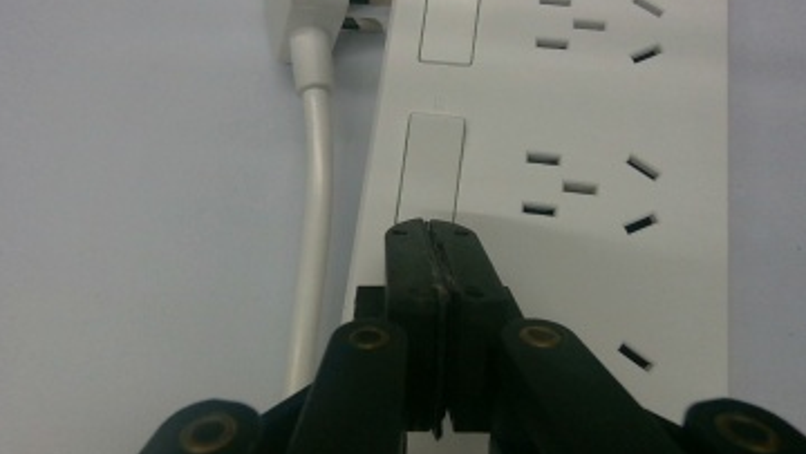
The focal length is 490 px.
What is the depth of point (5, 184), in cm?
15.4
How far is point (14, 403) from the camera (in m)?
0.138
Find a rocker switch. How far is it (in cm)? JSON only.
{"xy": [430, 166], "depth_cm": 11.7}
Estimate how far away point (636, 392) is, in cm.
10.3
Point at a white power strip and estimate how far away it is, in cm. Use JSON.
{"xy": [585, 110], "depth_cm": 11.7}
